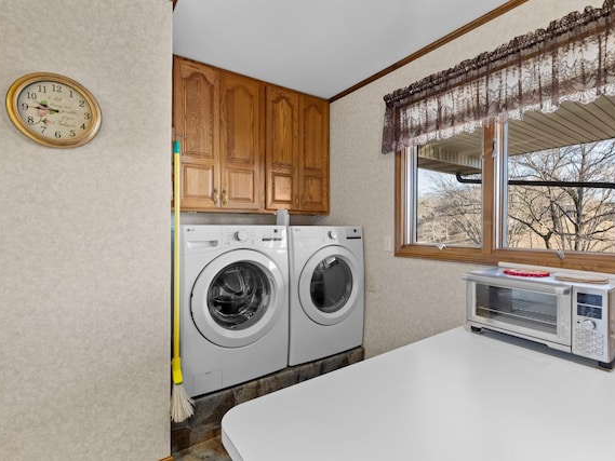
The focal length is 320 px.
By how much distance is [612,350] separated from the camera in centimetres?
104

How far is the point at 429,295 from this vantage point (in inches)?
79.1

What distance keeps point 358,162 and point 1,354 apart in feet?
7.52

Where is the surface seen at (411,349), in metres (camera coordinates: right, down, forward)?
(0.39, 0.45, 1.19)

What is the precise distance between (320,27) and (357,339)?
7.08 ft

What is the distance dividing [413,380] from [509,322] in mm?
653

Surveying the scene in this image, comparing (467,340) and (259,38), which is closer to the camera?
(467,340)

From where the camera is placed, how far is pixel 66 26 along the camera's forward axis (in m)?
1.39

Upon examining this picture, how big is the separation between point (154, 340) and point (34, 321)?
477mm

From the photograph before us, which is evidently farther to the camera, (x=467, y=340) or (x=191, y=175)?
(x=191, y=175)

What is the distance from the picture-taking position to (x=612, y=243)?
4.39 ft

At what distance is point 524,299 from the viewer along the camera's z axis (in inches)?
52.0

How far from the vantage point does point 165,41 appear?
161 centimetres

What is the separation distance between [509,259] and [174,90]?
226cm

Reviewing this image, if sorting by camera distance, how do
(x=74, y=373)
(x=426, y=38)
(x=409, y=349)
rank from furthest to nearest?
(x=426, y=38) → (x=74, y=373) → (x=409, y=349)

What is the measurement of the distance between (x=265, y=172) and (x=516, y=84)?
1.69 meters

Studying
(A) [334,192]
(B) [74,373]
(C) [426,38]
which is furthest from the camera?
(A) [334,192]

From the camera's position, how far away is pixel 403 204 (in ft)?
7.26

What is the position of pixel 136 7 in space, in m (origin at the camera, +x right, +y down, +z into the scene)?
(-0.81, -1.06, 1.54)

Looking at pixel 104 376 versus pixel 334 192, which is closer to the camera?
pixel 104 376

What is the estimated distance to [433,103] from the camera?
1940mm

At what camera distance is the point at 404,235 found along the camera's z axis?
7.27 feet

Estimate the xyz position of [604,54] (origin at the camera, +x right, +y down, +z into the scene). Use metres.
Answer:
(1.21, -0.72, 1.25)
